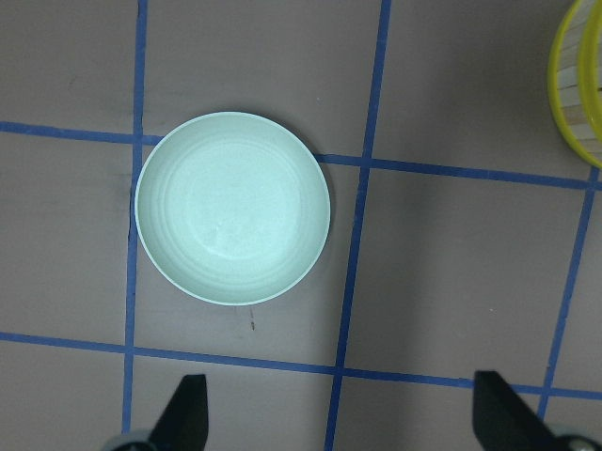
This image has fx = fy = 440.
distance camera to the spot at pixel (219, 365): 0.51 m
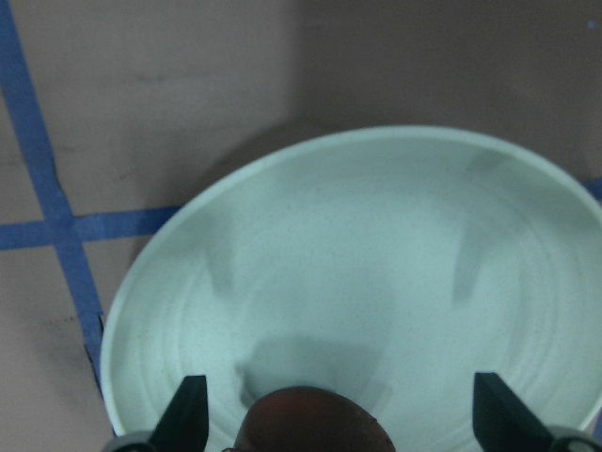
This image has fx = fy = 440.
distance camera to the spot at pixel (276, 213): 0.16 m
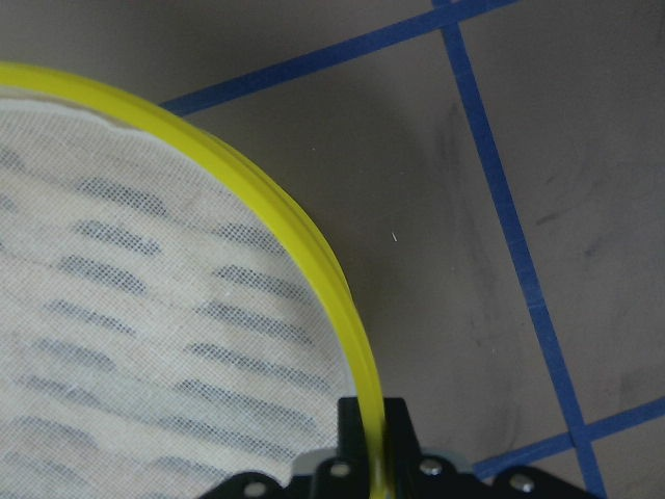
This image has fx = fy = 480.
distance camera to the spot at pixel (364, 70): 0.25 m
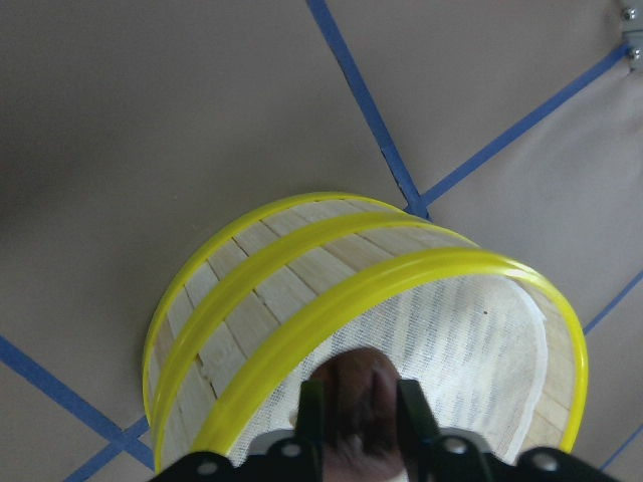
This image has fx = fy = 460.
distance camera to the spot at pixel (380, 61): 0.27 m
